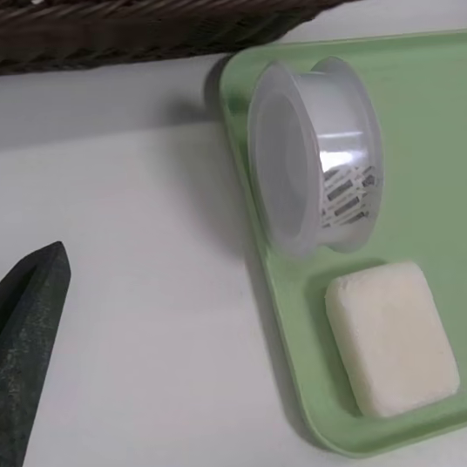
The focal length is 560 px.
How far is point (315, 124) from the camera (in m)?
0.267
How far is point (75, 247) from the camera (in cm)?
33.0
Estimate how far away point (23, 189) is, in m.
0.332
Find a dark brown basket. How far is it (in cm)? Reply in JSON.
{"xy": [10, 30], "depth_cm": 25.7}
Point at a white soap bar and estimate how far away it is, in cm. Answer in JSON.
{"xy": [394, 345], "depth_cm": 32.2}
